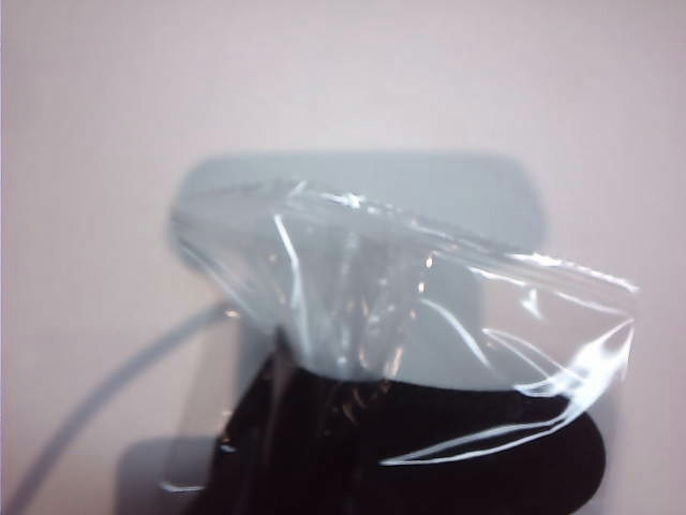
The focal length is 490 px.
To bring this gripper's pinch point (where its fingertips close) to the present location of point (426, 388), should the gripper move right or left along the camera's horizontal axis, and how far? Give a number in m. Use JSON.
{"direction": "right", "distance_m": 0.025}

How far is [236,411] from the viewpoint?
0.097 meters

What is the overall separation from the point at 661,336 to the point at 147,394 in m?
0.106

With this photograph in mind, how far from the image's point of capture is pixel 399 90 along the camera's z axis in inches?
4.09

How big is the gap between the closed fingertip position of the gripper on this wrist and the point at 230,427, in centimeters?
1.5

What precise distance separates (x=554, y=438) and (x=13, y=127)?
12.7 centimetres

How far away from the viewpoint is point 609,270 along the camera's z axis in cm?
10.3

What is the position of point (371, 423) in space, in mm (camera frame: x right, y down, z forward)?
(4, 33, 97)

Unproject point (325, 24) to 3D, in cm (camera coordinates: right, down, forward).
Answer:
(-0.5, -4.9, 10.4)

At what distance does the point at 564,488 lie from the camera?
98 mm

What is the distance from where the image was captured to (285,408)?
3.70 inches

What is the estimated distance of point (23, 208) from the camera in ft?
0.325

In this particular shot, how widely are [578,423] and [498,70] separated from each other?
75 millimetres

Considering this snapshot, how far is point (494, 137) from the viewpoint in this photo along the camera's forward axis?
0.104 m

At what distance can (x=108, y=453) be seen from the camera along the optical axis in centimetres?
9.6

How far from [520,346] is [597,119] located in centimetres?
5.1

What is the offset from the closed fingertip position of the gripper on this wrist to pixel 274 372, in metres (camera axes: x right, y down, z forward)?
(-0.006, -0.014, 0.001)

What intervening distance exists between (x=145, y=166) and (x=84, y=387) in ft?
0.150

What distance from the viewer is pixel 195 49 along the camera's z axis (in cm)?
10.3

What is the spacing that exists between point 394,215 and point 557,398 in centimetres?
5.0

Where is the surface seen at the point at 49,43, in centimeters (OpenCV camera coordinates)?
(-6.2, -4.4, 10.1)
